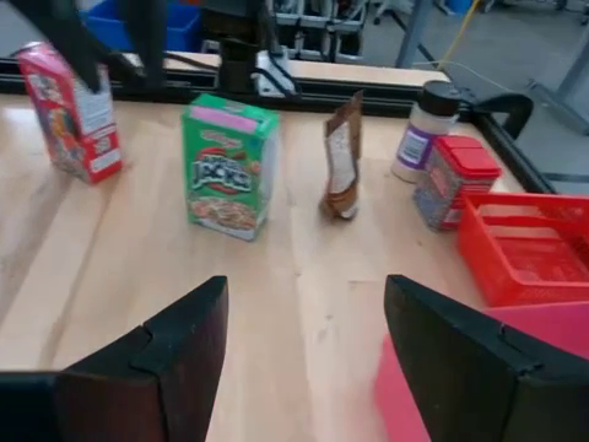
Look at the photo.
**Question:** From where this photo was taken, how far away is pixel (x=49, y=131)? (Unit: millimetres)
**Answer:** 397 mm

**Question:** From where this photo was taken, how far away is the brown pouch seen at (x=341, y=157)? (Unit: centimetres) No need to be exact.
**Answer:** 38 cm

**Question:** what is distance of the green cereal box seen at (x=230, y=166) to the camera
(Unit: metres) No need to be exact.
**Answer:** 0.33 m

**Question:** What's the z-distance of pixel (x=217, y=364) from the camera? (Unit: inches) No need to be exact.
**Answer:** 4 in

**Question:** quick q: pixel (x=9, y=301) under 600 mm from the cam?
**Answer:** yep

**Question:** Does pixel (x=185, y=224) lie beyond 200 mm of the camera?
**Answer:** yep

